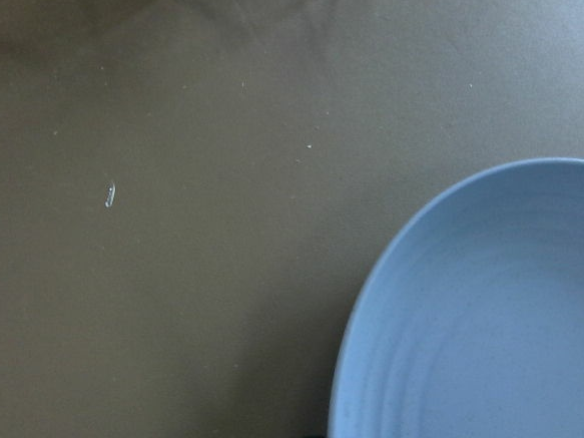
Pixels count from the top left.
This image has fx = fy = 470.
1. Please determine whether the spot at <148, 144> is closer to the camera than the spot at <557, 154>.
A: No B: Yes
B
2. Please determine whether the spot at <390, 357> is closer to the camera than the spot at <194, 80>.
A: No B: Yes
B
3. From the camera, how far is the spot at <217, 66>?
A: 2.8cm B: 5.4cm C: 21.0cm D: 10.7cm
C
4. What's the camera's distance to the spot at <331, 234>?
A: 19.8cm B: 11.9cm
A
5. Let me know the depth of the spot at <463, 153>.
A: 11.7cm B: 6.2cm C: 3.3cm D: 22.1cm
D
